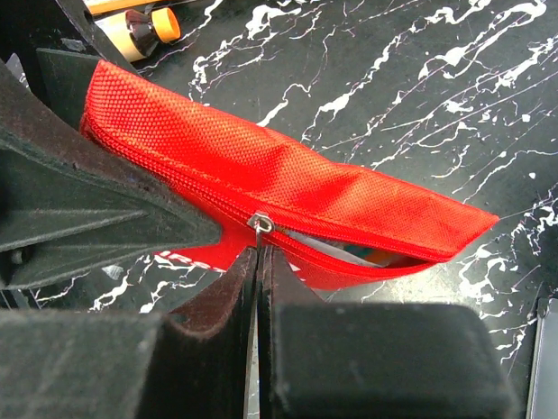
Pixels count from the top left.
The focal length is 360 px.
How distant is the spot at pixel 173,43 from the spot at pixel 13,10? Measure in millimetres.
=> Approx. 279 millimetres.
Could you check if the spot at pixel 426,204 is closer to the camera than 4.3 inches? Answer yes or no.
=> No.
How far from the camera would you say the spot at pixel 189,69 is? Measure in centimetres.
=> Approx. 36 centimetres.
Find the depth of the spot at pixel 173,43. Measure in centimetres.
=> Approx. 37 centimetres.
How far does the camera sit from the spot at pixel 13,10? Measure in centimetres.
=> Approx. 12 centimetres.
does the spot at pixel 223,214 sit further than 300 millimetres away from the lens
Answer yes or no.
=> No.
